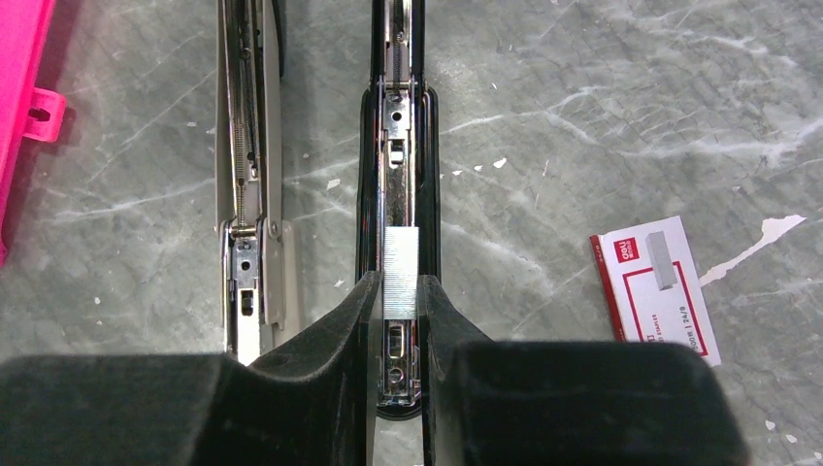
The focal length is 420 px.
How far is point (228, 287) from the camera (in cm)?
17.8
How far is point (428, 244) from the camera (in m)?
0.191
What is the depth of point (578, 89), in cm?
20.9
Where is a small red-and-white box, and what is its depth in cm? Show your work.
Pixel: (655, 301)
Edges: (611, 311), (700, 288)
Apparent size = √((700 − 611)² + (311 − 288)²) = 92 px
Real size ≈ 4.0 cm
Distance from the camera = focal length × real size ÷ apparent size = 420 × 4.0 ÷ 92 = 18.3 cm
